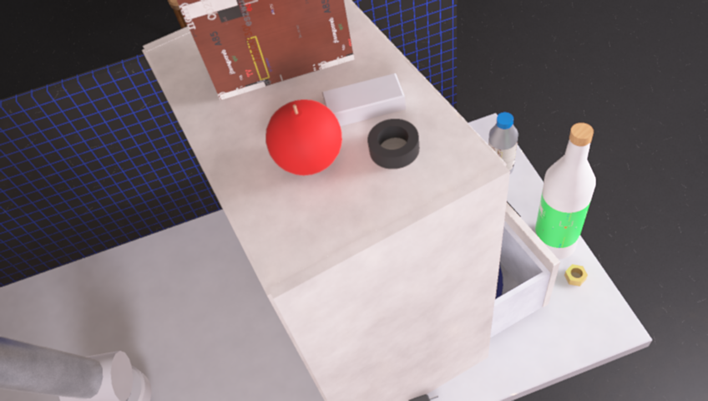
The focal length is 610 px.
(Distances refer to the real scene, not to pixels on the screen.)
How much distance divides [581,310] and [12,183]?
3.864 feet

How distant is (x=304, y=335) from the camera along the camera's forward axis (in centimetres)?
63.7

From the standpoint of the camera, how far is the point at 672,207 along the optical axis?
6.501 ft

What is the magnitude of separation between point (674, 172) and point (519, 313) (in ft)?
4.473

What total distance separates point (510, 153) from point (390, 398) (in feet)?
1.696

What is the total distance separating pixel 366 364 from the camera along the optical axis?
775 millimetres

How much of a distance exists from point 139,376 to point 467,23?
2104 mm

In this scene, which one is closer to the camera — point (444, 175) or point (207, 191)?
point (444, 175)

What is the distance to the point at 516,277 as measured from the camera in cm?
104.9

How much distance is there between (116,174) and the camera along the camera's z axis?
139.2cm

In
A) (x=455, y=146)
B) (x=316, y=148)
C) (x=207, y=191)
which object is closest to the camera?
(x=316, y=148)

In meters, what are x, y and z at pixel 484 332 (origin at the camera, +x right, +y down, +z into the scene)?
(0.194, 0.196, 0.908)

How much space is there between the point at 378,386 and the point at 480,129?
64.3 cm

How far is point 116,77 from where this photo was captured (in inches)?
47.31

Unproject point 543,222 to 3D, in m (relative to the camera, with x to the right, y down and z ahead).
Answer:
(0.319, 0.037, 1.031)

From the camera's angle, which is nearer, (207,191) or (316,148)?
(316,148)

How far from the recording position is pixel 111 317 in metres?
1.144

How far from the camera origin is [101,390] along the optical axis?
3.053 feet

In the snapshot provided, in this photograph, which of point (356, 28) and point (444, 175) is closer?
point (444, 175)

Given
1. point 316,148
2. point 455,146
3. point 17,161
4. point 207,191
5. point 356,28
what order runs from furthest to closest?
point 207,191, point 17,161, point 356,28, point 455,146, point 316,148

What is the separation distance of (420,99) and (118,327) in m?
0.764

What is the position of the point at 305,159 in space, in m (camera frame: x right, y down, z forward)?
(-0.047, -0.039, 0.591)

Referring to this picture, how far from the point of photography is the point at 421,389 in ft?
3.126
